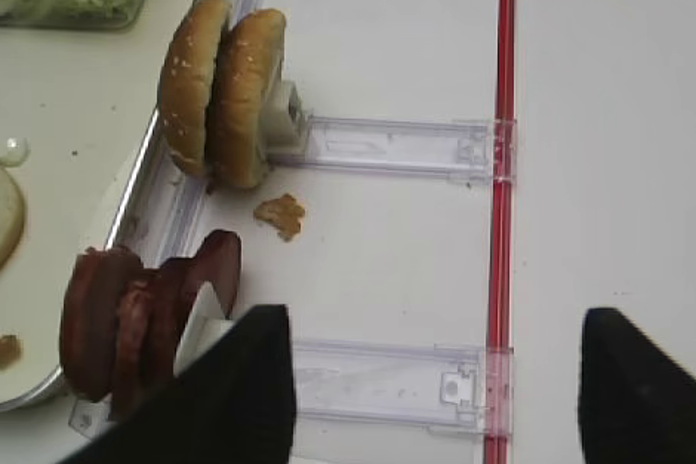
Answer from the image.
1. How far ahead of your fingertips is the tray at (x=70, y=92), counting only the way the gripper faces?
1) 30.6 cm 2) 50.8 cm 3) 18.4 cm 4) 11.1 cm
1) 30.6 cm
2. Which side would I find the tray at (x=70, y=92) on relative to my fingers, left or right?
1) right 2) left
2) left
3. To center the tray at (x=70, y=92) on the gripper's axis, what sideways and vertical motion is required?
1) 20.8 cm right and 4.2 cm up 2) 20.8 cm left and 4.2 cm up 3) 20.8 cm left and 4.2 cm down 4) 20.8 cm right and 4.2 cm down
3) 20.8 cm left and 4.2 cm down
